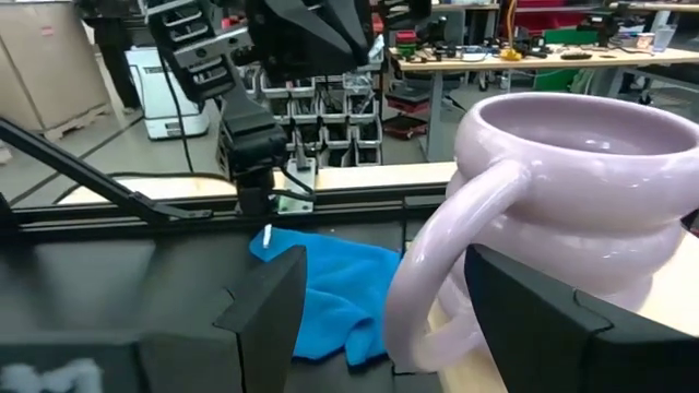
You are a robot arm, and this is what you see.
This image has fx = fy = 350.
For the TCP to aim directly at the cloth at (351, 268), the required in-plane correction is 0.4 in to the left and 6.3 in down.
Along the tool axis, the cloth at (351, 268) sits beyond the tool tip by 9.9 in.
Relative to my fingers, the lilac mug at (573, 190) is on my right.
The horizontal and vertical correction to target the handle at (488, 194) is 1.1 in to the right and 0.8 in up.
